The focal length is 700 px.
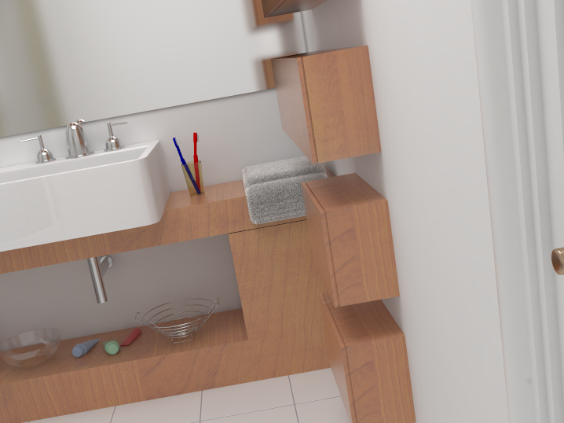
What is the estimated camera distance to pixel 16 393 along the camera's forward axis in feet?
8.37

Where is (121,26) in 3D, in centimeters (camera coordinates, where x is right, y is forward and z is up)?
(-61, 264, 70)

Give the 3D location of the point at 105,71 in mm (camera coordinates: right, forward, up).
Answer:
(-680, 2674, 540)

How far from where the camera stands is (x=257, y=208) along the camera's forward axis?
2.44 meters

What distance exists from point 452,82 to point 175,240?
5.22 ft

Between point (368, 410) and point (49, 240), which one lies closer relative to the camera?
point (368, 410)

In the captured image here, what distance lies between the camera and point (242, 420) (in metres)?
2.35

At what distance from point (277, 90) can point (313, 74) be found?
0.78 metres

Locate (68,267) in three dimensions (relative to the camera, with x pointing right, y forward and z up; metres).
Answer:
(-0.88, 2.83, -0.23)

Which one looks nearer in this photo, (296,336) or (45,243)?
(45,243)

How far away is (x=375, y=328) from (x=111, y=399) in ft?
4.07

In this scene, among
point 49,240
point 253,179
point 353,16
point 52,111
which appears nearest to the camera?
point 353,16

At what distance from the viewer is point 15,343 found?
2.76m

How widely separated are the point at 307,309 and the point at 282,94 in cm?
83

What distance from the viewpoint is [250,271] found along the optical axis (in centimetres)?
253

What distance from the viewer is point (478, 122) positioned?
0.97m

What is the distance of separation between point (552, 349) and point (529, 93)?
11.3 inches

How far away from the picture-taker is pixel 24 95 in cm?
267

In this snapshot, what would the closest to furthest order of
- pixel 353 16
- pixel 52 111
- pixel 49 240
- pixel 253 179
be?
pixel 353 16 → pixel 49 240 → pixel 253 179 → pixel 52 111

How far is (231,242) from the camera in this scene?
98.3 inches

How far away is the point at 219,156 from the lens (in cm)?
279

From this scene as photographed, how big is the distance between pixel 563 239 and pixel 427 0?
0.51 m

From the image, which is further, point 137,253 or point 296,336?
point 137,253
